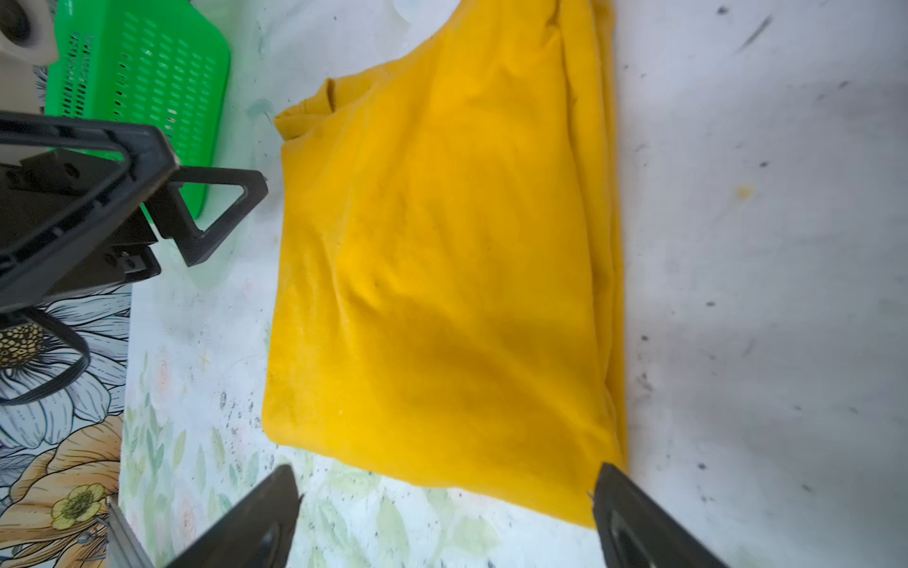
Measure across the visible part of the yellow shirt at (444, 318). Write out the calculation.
True size ≈ 20.3 cm
Edge pixels: (444, 26), (444, 486)
Apparent size = 486 - 26 = 460 px
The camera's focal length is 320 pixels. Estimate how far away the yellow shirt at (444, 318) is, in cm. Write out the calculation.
Distance from the camera = focal length × true size / apparent size = 320 × 20.3 / 460 = 14.1 cm
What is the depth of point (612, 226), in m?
0.125
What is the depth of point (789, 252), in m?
0.101
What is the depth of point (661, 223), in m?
0.120
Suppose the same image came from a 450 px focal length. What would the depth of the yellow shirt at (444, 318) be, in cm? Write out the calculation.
Distance from the camera = focal length × true size / apparent size = 450 × 20.3 / 460 = 19.9 cm
